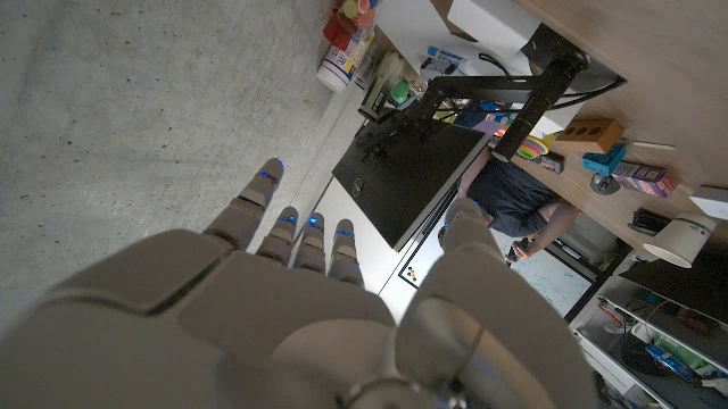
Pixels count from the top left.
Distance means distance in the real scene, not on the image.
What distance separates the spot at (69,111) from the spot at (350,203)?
Around 2.02m
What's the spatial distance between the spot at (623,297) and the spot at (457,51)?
Around 2.30m
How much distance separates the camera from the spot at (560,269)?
Around 1.88m
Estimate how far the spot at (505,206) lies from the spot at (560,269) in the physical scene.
Around 0.96m
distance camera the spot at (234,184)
Around 0.80m
